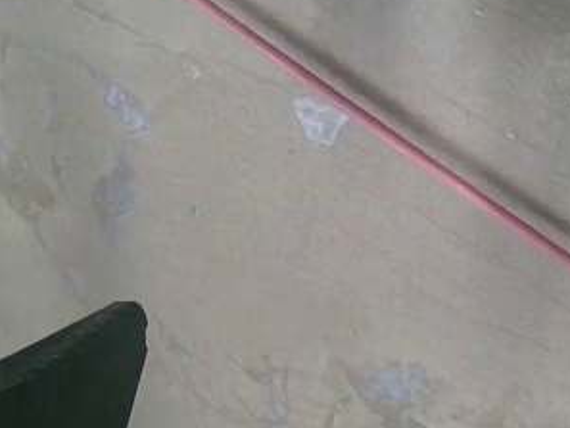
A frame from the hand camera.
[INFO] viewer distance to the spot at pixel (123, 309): 5.8in
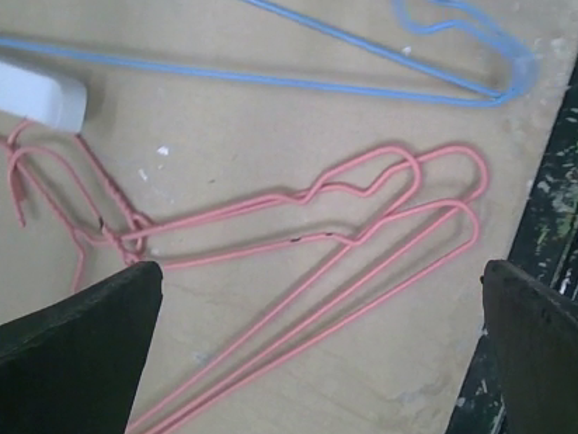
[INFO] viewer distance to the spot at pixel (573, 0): 11.3in
